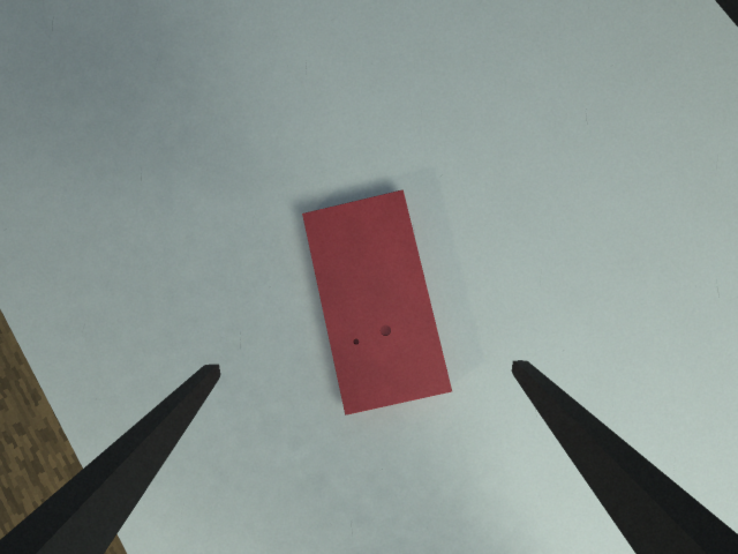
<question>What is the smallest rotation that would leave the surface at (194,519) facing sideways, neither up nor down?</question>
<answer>90°</answer>
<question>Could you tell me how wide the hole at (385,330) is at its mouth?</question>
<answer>0.01 metres</answer>
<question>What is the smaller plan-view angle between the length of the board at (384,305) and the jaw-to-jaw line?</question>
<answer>78°</answer>
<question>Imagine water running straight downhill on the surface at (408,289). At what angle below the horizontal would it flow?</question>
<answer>0°</answer>
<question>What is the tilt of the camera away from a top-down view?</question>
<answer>5°</answer>
